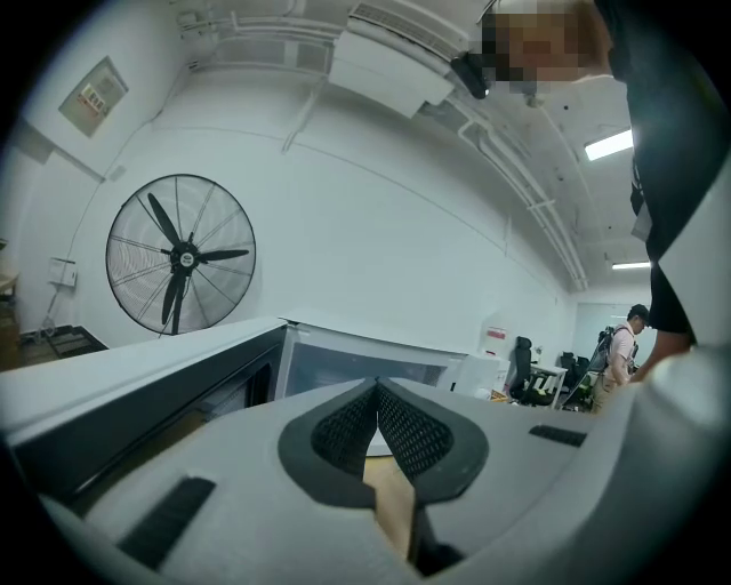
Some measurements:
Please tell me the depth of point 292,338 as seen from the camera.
Estimated at 229 mm.
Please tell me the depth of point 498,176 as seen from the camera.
Estimated at 1757 mm.
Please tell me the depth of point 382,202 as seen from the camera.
Estimated at 1279 mm.
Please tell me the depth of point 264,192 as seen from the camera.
Estimated at 996 mm.
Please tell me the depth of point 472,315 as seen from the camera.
Estimated at 1599 mm.
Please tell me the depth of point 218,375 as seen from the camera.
Estimated at 79 mm.
